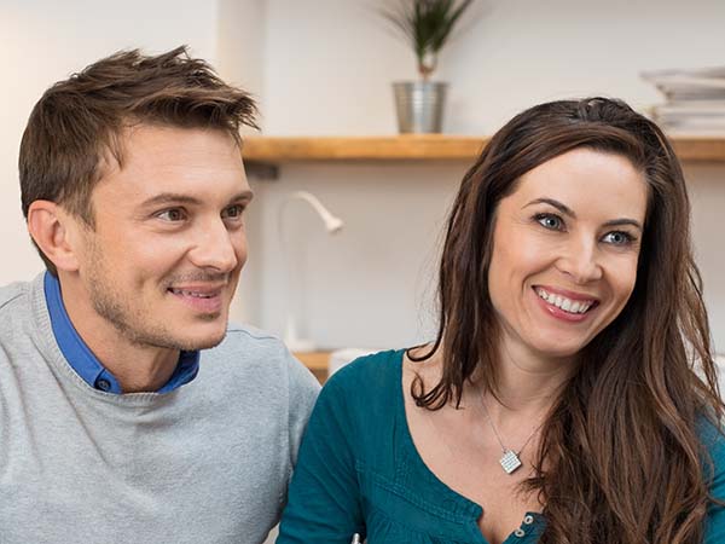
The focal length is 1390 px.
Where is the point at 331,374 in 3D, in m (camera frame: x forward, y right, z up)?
(2.10, -0.05, -0.15)

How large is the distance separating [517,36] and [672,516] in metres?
2.19

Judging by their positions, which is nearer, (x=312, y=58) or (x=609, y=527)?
(x=609, y=527)

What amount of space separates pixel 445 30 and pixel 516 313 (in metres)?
1.87

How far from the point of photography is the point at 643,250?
1.83 m

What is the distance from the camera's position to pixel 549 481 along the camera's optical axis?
176 centimetres

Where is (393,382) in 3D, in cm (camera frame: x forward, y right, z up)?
(189, 4, -15)

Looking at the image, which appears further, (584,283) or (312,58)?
(312,58)

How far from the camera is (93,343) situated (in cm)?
173

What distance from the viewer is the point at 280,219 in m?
3.76

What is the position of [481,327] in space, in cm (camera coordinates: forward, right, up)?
(188, 16, -7)

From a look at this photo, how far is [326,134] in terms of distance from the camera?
12.1 ft

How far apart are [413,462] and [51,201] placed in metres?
0.57

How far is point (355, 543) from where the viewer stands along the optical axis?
1.83m

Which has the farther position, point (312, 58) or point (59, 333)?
point (312, 58)

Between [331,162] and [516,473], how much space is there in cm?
202

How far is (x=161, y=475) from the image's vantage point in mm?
1718

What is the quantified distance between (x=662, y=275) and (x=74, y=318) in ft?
2.48

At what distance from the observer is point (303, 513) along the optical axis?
1795 mm

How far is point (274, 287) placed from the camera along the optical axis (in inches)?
149

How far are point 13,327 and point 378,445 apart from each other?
19.3 inches
